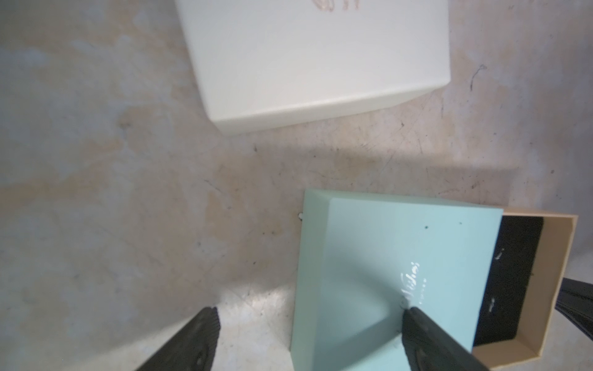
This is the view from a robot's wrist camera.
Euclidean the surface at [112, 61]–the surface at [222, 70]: 5.5 cm
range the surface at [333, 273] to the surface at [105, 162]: 9.9 cm
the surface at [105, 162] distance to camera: 8.3 cm
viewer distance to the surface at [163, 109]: 8.5 cm
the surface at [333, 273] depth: 7.8 cm
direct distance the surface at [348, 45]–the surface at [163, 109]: 7.6 cm
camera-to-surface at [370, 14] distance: 6.9 cm
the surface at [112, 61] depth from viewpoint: 7.9 cm
